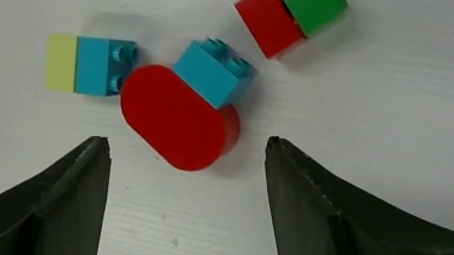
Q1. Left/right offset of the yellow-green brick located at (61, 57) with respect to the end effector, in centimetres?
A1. The horizontal offset in the image from the tool tip to the yellow-green brick located at (61, 57) is 6.9 cm to the left.

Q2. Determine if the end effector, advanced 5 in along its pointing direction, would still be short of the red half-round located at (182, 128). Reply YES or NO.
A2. NO.

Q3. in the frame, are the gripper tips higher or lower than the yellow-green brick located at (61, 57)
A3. The gripper tips are lower in the frame.

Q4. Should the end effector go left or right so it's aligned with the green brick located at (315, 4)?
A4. Compared with the jaws, the green brick located at (315, 4) is off to the right.

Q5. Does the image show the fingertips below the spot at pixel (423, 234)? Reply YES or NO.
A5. NO.

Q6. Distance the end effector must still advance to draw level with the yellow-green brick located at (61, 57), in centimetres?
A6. Projected onto the approach axis, the distance from the fingertips to the yellow-green brick located at (61, 57) comes to 10.1 cm.

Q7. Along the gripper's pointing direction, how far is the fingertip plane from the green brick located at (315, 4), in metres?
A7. The gripper's remaining advance to be level with the green brick located at (315, 4) is 0.087 m.

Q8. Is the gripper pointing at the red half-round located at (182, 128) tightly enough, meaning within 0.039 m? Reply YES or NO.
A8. NO.

